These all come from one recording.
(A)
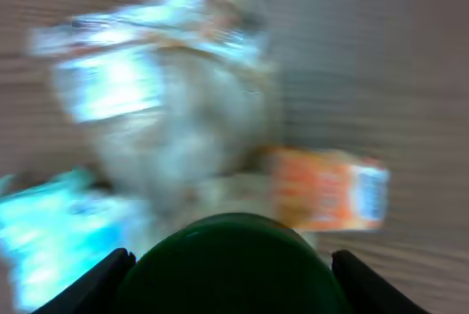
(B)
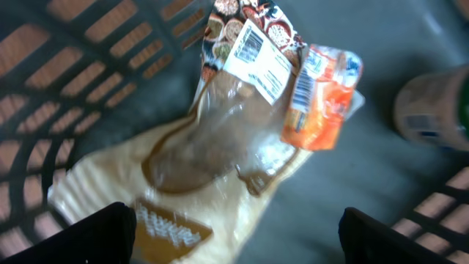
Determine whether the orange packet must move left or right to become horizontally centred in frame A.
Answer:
left
